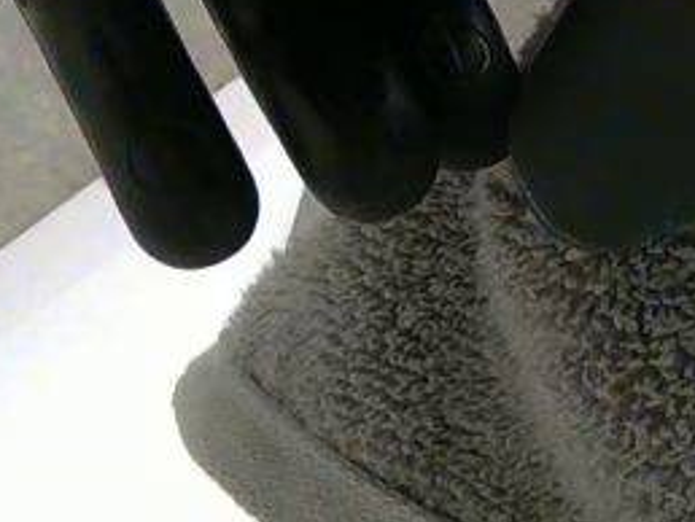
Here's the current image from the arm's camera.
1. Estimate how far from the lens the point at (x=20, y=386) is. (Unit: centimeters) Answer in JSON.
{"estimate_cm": 47.5}
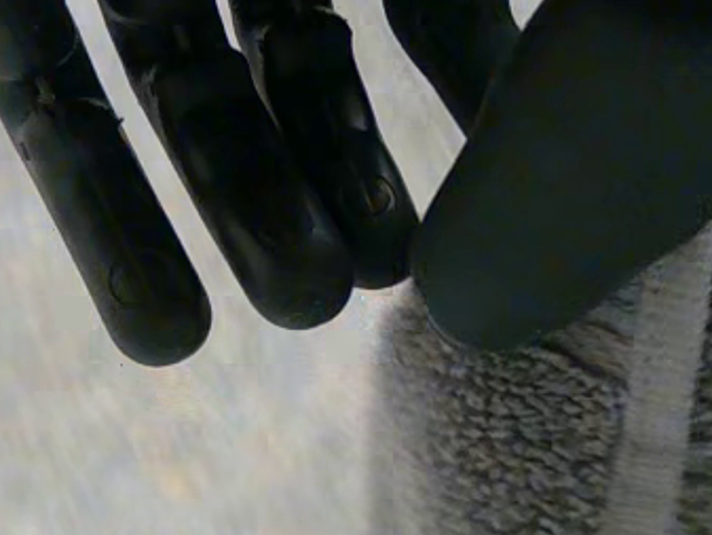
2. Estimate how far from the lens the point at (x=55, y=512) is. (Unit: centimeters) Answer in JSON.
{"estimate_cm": 58.0}
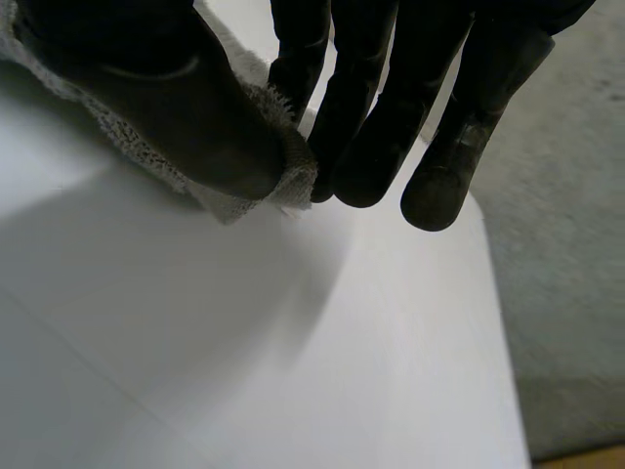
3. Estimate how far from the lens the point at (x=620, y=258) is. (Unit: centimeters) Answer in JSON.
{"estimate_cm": 57.3}
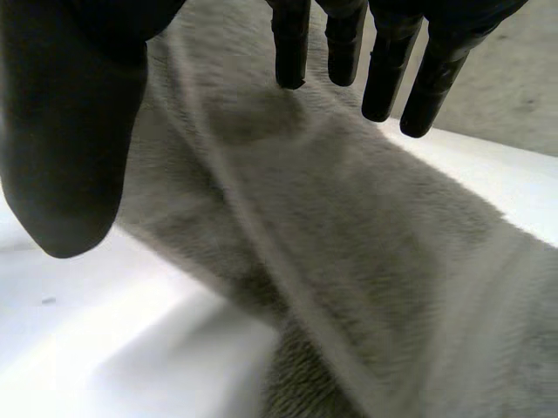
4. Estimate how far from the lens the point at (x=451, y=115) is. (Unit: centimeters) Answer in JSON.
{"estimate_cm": 64.3}
